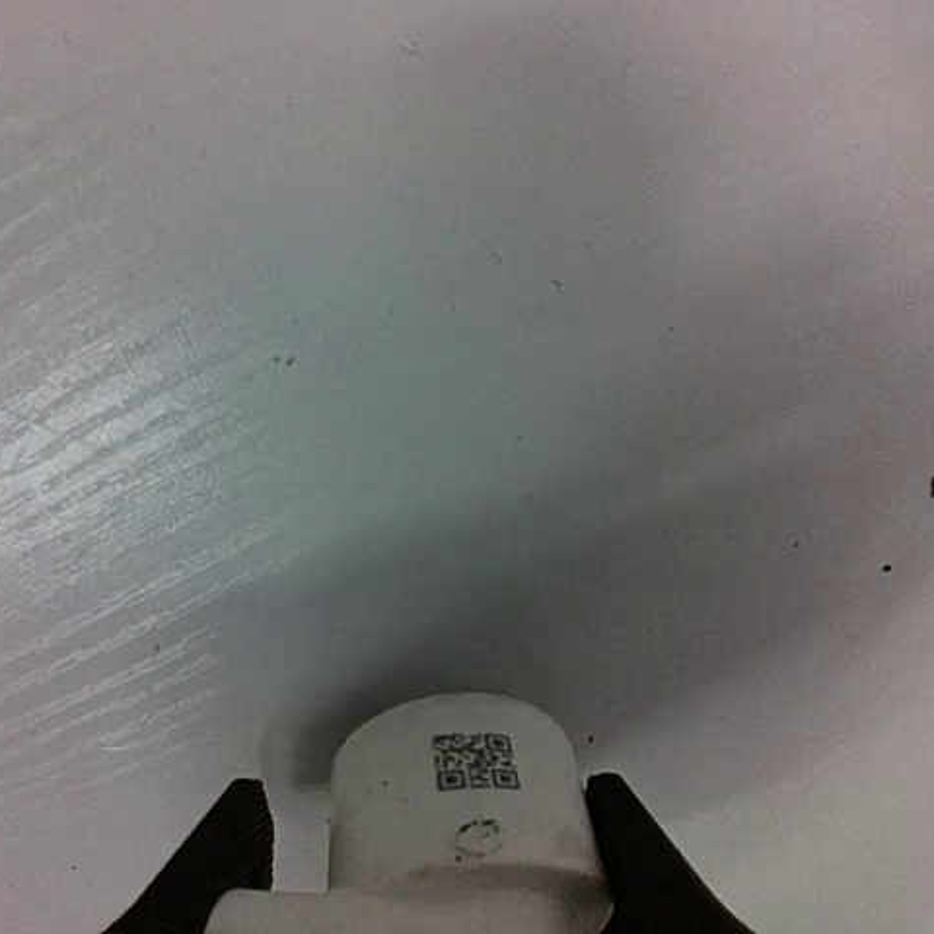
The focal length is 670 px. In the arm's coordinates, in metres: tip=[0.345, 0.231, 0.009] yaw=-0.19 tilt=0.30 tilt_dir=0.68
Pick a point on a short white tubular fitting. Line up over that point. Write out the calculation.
Short white tubular fitting: at (467, 794)
Going straight down, the gripper lands at: (428, 767)
Gap right in the picture ≈ 0.000 m
Gap up in the picture ≈ 0.017 m (as if seen from straight overhead; perspective puts the point's pixel below the landing spot)
Picture right, in the arm's axes = (cos(yaw), sin(yaw)) = (cos(-0.19), sin(-0.19)) = (0.982, -0.189)
Picture up, in the arm's axes = (-sin(yaw), cos(yaw)) = (0.189, 0.982)
Move = gap right × picture right + gap up × picture up = 0.000 × (0.982, -0.189) + 0.017 × (0.189, 0.982) = (0.003, 0.017) m
New position = tip + move = (0.345, 0.231) + (0.003, 0.017) = (0.348, 0.248) m
Distance to move = √(0.003² + 0.017²) = 0.017 m
Lined up to begin with (within 0.02 m)? 0.017 < 0.02, so yes
